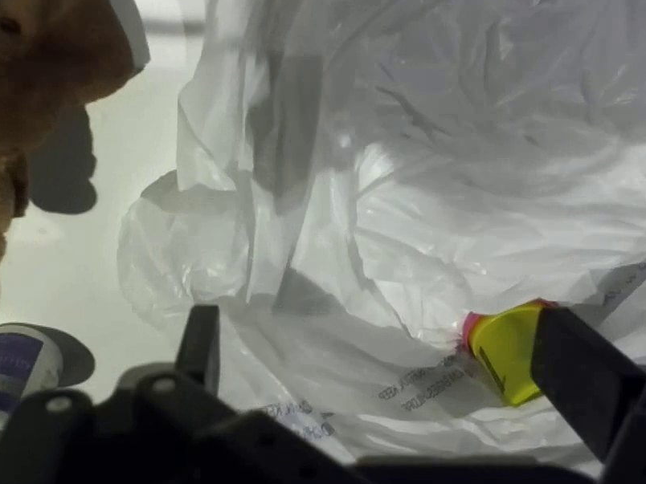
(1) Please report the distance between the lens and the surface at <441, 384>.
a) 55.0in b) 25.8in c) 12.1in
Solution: c)
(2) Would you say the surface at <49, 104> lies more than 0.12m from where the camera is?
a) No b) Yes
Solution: b)
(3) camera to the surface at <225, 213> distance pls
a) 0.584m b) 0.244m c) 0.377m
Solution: b)
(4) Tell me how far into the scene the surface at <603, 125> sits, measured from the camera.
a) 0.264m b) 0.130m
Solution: a)
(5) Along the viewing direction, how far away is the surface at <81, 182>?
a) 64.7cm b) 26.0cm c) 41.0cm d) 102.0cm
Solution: b)
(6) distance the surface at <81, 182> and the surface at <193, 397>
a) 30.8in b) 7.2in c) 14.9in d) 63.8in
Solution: b)
